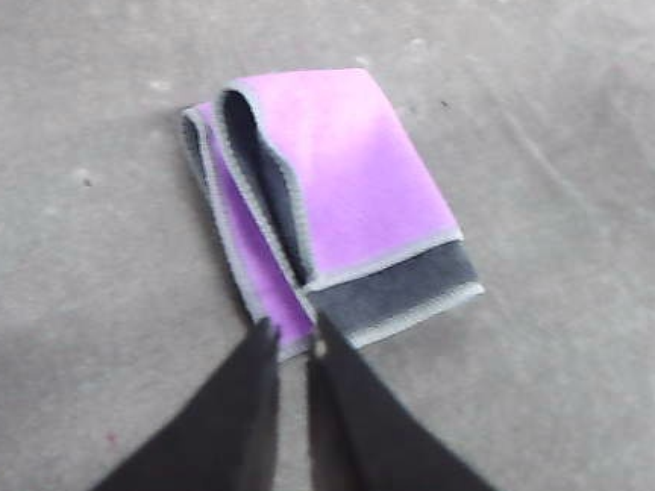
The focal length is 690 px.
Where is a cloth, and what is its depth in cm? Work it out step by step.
Location: (337, 223)
Opposite edges: (277, 73), (379, 338)
Span in the image = √((379 − 277)² + (338 − 73)²) = 284 px
True span ≈ 13.8 cm
Depth = focal length × true span / span in the image = 690 × 13.8 / 284 = 33.5 cm
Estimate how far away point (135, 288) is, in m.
0.295
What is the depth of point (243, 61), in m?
0.384
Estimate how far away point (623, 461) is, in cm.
32.7
